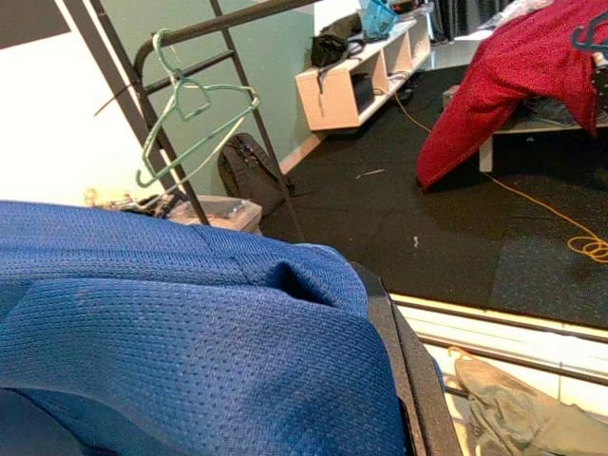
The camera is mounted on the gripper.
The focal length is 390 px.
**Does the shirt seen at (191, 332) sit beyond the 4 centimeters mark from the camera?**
Yep

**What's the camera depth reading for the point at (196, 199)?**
79.8 centimeters

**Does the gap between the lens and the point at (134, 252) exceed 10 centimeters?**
Nope

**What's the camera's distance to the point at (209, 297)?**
6.2 centimeters

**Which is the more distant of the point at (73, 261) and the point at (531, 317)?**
The point at (531, 317)

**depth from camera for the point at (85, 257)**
7.4 centimeters

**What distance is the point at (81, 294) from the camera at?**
6.9 centimeters

